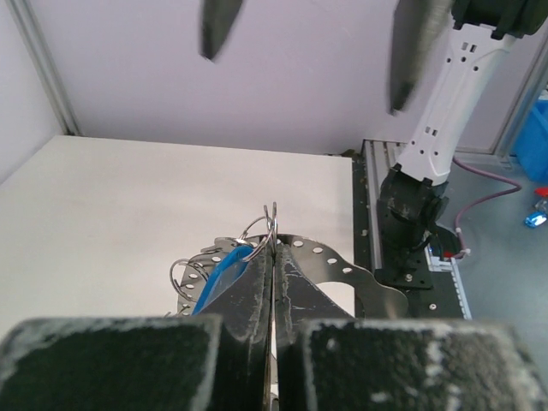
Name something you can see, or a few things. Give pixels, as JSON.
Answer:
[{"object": "blue key", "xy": [220, 272]}]

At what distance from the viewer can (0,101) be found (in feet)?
2.396

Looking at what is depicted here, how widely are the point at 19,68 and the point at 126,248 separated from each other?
18.94 inches

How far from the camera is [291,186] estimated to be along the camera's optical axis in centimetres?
73.5

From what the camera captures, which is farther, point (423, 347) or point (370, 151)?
point (370, 151)

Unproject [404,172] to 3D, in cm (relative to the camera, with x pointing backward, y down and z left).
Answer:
(-51.2, -4.6, -18.2)

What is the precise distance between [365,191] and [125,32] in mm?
588

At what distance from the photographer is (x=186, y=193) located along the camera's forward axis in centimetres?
71.9

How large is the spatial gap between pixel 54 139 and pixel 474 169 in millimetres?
952

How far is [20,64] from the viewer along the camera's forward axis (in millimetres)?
769

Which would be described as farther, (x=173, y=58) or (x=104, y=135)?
(x=104, y=135)

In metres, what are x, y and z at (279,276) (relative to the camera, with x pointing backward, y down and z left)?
(-0.106, 0.021, -0.002)

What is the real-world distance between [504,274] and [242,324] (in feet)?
2.026

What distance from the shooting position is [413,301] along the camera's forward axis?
1.725ft

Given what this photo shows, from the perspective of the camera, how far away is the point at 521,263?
57.8cm

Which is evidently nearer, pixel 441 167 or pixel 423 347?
pixel 423 347

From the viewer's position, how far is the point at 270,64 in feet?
2.509

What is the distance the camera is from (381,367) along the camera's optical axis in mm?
31
